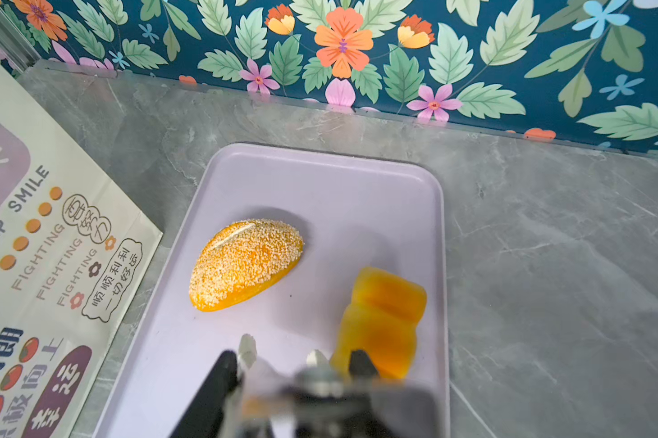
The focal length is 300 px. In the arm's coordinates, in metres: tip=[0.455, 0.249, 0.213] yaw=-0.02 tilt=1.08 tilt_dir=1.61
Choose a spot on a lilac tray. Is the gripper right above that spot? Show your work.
Lilac tray: at (363, 208)
Spot straight below the gripper: (287, 364)
Gap right in the image: about 0.063 m
Gap up in the image: about 0.161 m
Image right, in the arm's axes = (cos(yaw), sin(yaw)) = (cos(-0.02), sin(-0.02)) = (1.000, -0.020)
Image up, in the arm's axes = (-sin(yaw), cos(yaw)) = (0.020, 1.000)
Move = gap right * image right + gap up * image up = 0.063 * (1.000, -0.020) + 0.161 * (0.020, 1.000) = (0.066, 0.160) m
Goal = tip + move = (0.455, 0.249) + (0.066, 0.160) = (0.521, 0.409) m
Length of the move = sqrt(0.066^2 + 0.160^2) = 0.173 m
Lined up (within 0.02 m)? 0.173 >= 0.02, so no
